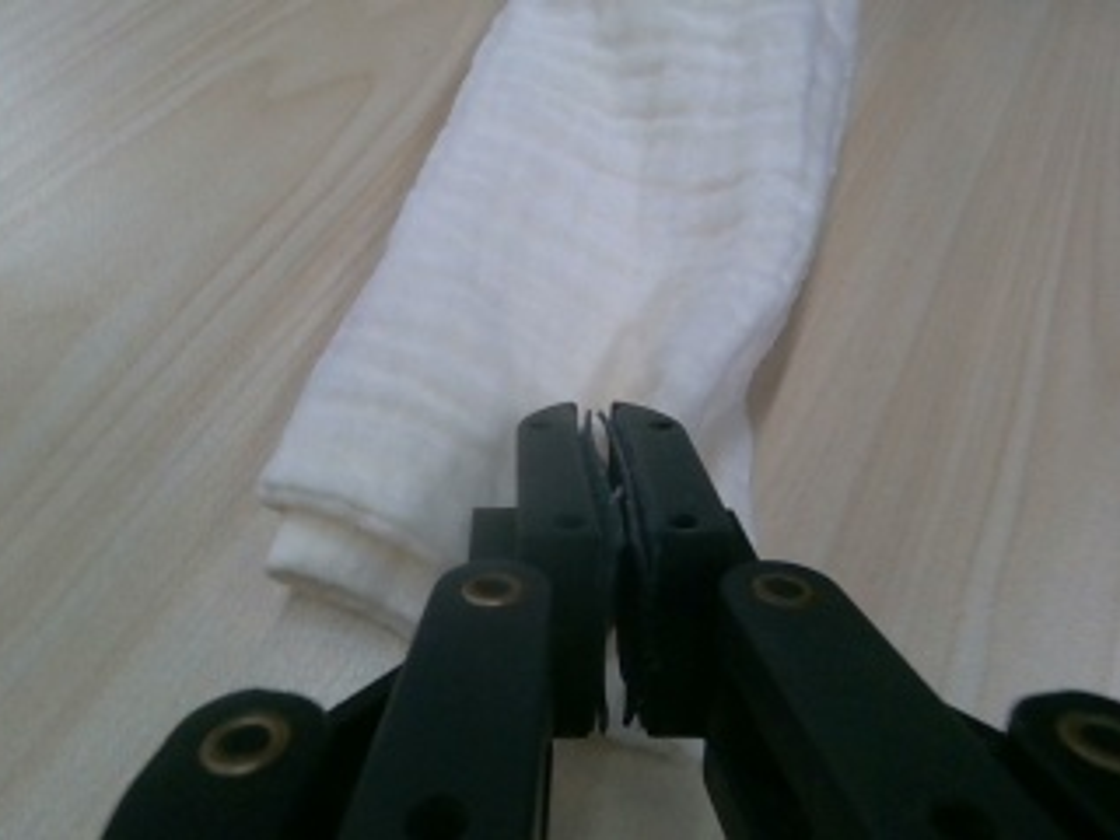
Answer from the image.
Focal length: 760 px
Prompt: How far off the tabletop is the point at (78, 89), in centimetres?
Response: 0.0 centimetres

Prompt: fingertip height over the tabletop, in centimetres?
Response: 1.5 centimetres

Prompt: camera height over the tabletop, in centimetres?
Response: 11.8 centimetres

